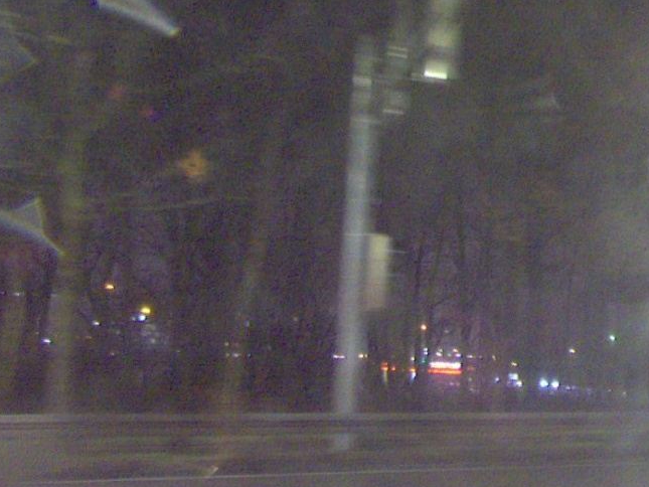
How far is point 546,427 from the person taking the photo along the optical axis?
1938 cm

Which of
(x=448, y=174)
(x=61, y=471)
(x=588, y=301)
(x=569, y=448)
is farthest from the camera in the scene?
(x=588, y=301)

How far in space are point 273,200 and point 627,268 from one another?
753 centimetres

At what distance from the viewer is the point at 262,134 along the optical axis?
19598mm

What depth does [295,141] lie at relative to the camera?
67.1 feet

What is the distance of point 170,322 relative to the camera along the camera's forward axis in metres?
25.7

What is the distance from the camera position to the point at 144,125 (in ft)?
62.5

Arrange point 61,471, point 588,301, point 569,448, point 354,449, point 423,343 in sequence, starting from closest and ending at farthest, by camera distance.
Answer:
point 61,471
point 354,449
point 569,448
point 588,301
point 423,343

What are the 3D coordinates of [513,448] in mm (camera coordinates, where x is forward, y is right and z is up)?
(15700, 3023, -3171)

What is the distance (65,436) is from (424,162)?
8054 mm

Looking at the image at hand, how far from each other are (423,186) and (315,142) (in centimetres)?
277

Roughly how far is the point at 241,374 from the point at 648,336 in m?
9.34

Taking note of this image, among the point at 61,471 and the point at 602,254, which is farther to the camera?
the point at 602,254

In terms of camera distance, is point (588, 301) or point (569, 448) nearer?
point (569, 448)

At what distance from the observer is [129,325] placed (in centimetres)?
2849

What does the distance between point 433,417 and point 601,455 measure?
2916mm

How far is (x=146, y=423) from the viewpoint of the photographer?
1487cm

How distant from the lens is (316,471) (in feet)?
47.9

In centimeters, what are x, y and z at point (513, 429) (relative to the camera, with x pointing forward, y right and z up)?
(1594, 307, -291)

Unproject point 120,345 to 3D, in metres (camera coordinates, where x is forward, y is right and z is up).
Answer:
(29.16, -5.46, -2.77)

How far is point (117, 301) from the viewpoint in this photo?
109ft

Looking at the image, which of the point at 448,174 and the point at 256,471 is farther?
the point at 448,174

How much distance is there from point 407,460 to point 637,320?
8805 millimetres
